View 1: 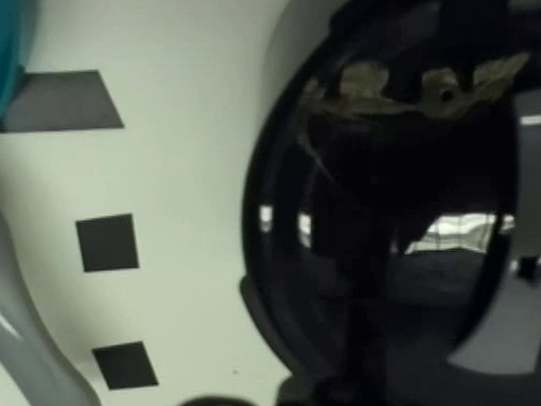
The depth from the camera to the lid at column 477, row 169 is 5.7 in.
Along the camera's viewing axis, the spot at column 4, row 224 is 9.4 in out.
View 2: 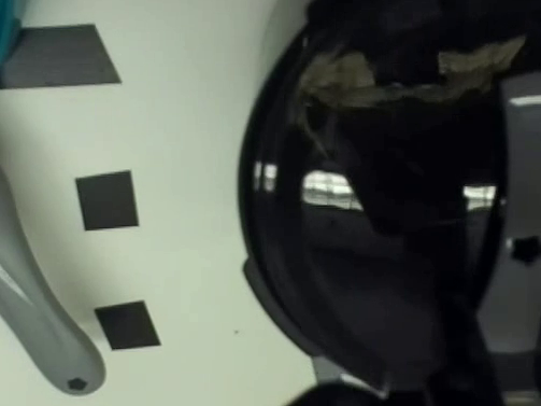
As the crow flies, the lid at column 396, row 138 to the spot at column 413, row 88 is 0.4 in.
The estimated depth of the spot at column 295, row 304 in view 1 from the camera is 6.2 in.
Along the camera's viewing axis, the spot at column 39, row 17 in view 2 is 9.2 in out.
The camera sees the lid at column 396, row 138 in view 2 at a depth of 5.9 in.
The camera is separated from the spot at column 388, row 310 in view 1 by 6.1 in.
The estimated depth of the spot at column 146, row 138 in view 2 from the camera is 9.9 in.
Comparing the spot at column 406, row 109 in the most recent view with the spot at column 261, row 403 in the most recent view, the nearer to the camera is the spot at column 406, row 109 in the most recent view.
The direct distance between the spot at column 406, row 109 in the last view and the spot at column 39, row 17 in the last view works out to 5.1 in.
